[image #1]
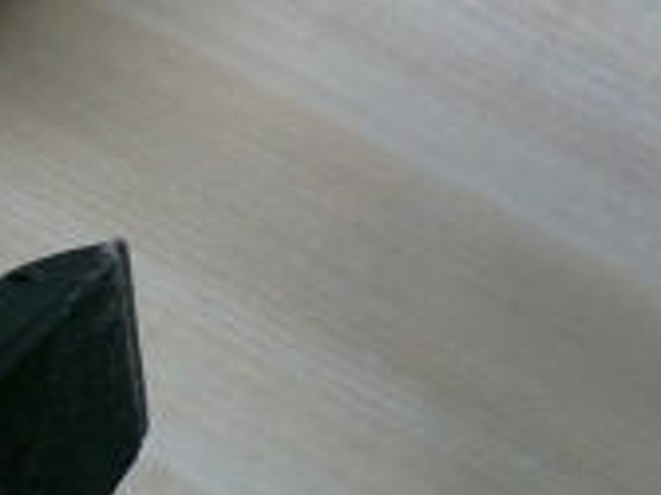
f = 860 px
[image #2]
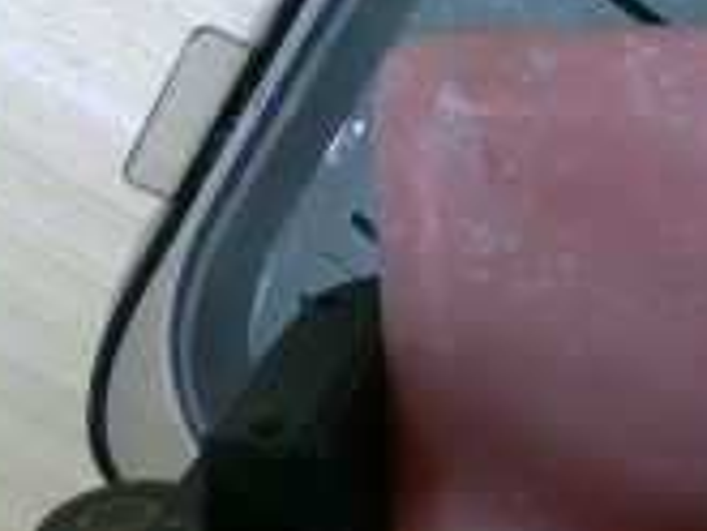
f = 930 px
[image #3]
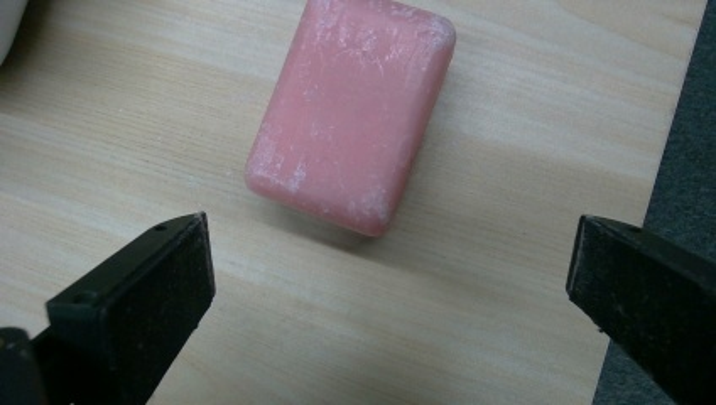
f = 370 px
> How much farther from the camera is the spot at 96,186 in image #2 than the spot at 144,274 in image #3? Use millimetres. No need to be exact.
129
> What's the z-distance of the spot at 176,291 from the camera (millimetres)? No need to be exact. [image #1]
195
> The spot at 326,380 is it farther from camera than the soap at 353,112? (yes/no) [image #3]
Yes.
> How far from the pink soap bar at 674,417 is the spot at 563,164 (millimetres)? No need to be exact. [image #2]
23
